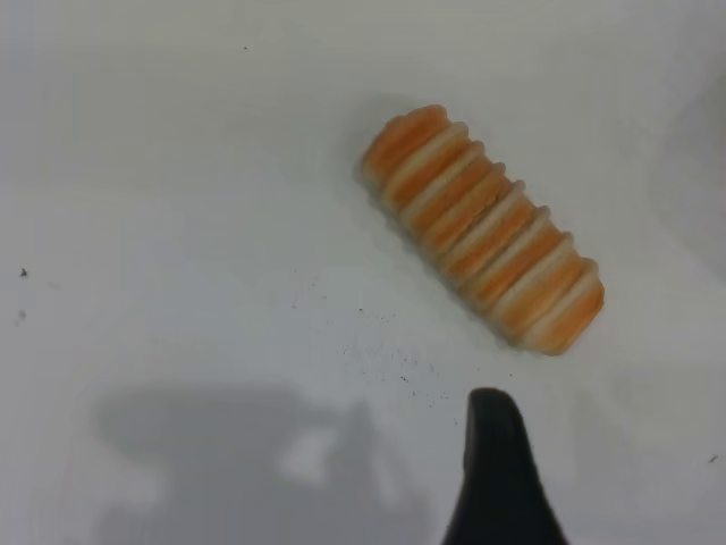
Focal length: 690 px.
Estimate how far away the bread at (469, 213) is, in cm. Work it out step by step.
Physical size ≈ 13.1 cm
Endpoints: (388, 124), (579, 334)
Apparent size = sqrt((579 - 388)^2 + (334 - 124)^2) = 284 px
Distance = focal length * physical size / apparent size = 690 * 13.1 / 284 = 31.8 cm
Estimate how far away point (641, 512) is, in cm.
33.5
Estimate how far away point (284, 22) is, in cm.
36.3
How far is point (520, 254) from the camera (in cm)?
31.5
